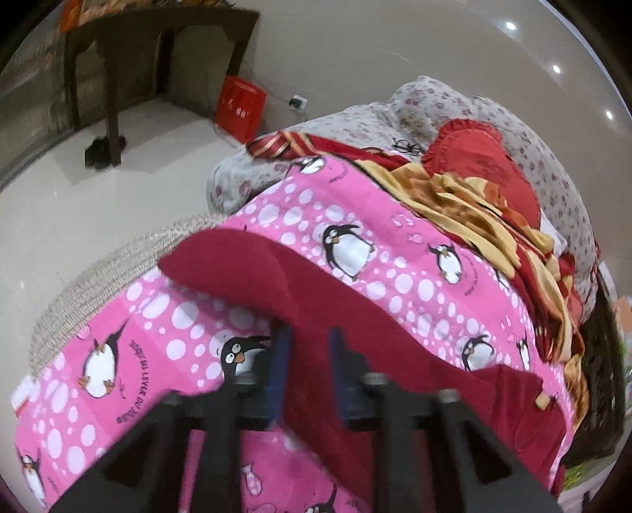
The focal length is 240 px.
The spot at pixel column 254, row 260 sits 16.5 centimeters from the camera.
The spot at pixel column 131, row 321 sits 13.5 centimeters from the camera.
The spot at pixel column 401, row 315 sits 19.8 centimeters from the camera.
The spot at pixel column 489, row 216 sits 33.3 centimeters from the camera.
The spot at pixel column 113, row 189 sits 76.0 centimeters from the camera.
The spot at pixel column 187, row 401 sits 6.5 centimeters from the camera.
